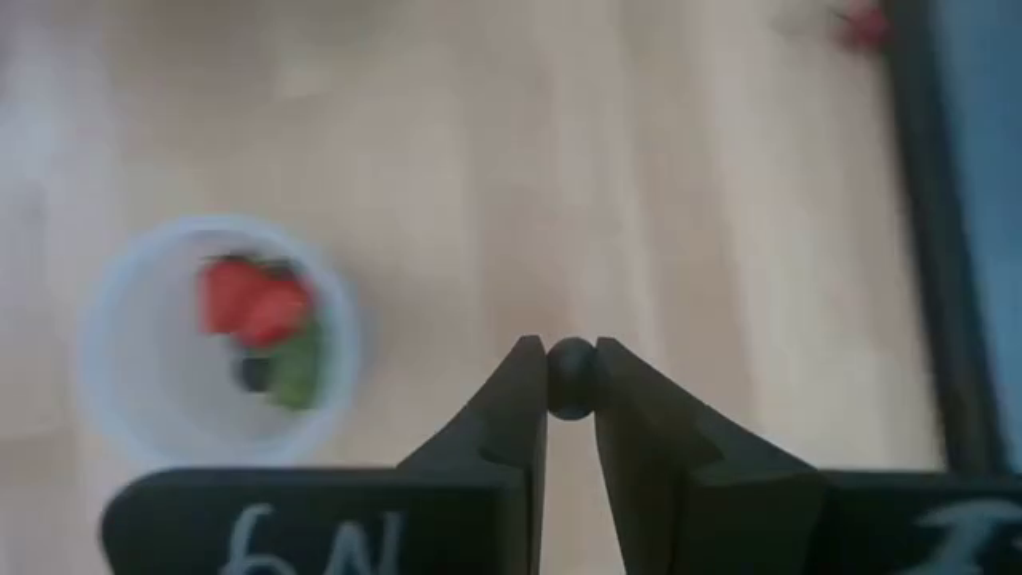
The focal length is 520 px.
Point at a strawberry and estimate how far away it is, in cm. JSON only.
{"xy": [278, 310], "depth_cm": 22.7}
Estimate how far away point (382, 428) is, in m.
0.279
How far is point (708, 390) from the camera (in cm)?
28.4
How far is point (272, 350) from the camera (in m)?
0.232
